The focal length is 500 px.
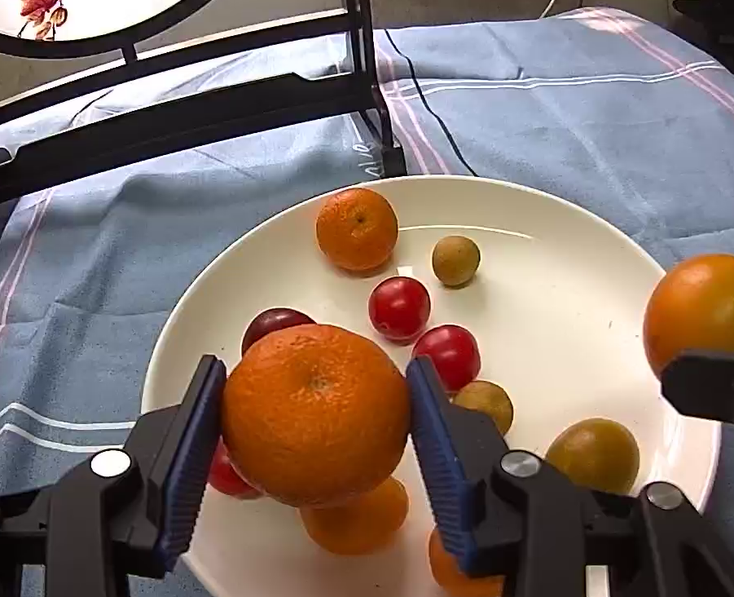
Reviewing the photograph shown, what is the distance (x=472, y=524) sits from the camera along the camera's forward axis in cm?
7.6

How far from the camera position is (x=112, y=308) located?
28.1 centimetres

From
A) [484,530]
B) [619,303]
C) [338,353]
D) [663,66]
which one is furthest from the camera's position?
[663,66]

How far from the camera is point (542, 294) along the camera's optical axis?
259 millimetres

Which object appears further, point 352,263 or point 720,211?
point 720,211

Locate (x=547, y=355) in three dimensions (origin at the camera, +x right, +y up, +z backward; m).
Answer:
(0.089, -0.029, -0.236)

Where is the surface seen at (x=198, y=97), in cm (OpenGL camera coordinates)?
(-12.5, 15.0, -33.9)

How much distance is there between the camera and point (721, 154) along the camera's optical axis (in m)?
0.34

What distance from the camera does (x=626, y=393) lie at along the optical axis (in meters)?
0.21

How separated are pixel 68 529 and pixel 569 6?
4.023ft

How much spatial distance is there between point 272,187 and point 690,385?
31.8 centimetres

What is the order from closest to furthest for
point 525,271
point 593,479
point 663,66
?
1. point 593,479
2. point 525,271
3. point 663,66

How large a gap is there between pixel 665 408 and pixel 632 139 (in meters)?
0.26

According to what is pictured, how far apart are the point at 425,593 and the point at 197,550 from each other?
0.279 feet

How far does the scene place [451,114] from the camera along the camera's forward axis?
0.41m

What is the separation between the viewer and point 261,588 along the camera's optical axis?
15.5 centimetres

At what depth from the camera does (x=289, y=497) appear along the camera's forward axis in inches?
4.00

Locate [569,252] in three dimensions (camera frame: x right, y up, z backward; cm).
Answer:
(11.3, 2.3, -26.3)

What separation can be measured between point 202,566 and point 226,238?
0.732 ft

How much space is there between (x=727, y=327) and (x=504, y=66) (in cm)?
45.4

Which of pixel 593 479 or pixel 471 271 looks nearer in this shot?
pixel 593 479

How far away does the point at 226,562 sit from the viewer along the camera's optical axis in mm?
159

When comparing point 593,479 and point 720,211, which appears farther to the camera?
point 720,211
